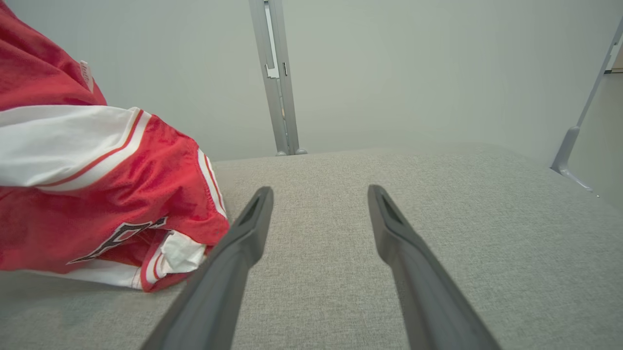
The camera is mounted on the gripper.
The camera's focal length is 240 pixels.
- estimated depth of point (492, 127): 0.773 m
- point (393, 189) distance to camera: 0.327 m
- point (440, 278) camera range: 0.064 m
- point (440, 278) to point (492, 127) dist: 0.926 m
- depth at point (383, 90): 0.705 m
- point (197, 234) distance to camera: 0.231 m
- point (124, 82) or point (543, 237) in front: point (543, 237)
